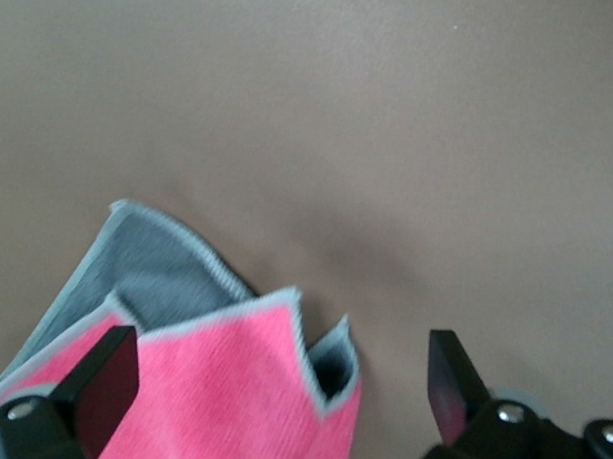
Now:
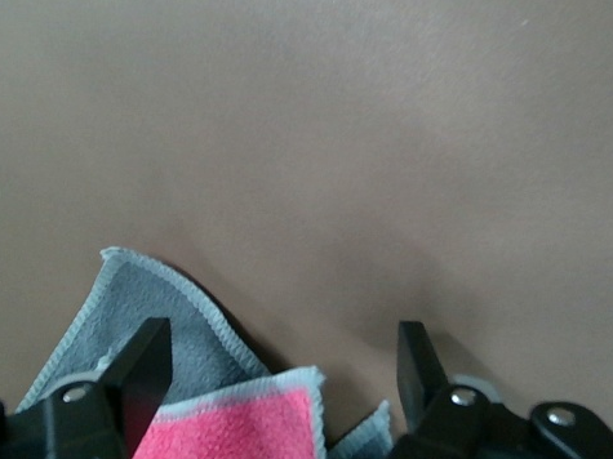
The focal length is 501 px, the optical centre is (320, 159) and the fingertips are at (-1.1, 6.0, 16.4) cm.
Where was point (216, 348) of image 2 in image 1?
[209, 281]
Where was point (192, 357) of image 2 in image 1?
[190, 289]
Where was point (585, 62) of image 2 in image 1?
[498, 60]
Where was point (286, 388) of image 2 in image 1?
[271, 305]
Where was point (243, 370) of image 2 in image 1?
[232, 297]
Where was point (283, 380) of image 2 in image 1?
[267, 302]
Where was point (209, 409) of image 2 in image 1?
[207, 326]
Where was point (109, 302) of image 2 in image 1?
[111, 249]
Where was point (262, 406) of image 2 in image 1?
[252, 321]
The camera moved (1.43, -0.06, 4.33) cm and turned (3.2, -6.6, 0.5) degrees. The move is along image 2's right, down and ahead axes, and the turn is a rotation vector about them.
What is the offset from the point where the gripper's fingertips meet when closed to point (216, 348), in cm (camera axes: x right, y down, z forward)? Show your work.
Match in image 1: (209, 281)
Lens distortion: small
Corrected for the turn = (209, 281) rotated by (-3.2, 6.6, -0.5) degrees = (268, 309)
Parallax in x = 268 - 216 = 52 px
Pixels from centre = 268 - 320 = -52 px
Depth = (focal length * move right - pixels from centre * move ahead) / parallax = (501 * 1.43 - (-52) * 4.33) / 52 = (716.43 - (-225.16)) / 52 = 941.59 / 52 = 18.1 cm
Right of the camera = (x - centre x) * depth / focal length = (216 - 320) * 18.1 / 501 = -3.8 cm
Down from the camera = (y - centre y) * depth / focal length = (348 - 159) * 18.1 / 501 = 6.8 cm
From the fingertips = (right, down, depth) - fingertips = (-3.8, 6.8, 18.1) - (-1.1, 6.0, 16.4) = (-2.7, 0.8, 1.7) cm
Between the fingers? no
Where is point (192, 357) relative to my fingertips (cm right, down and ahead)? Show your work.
Match in image 1: (190, 289)
Lens distortion: small
Corrected for the turn = (190, 289) rotated by (-3.2, 6.6, -0.5) degrees = (250, 317)
Parallax in x = 250 - 192 = 58 px
Pixels from centre = 250 - 320 = -70 px
Depth = (focal length * move right - pixels from centre * move ahead) / parallax = (501 * 1.43 - (-70) * 4.33) / 58 = (716.43 - (-303.1)) / 58 = 1019.53 / 58 = 17.6 cm
Right of the camera = (x - centre x) * depth / focal length = (192 - 320) * 17.6 / 501 = -4.5 cm
Down from the camera = (y - centre y) * depth / focal length = (357 - 159) * 17.6 / 501 = 7.0 cm
From the fingertips = (right, down, depth) - fingertips = (-4.5, 7.0, 17.6) - (-1.1, 6.0, 16.4) = (-3.4, 1.0, 1.2) cm
Between the fingers? maybe
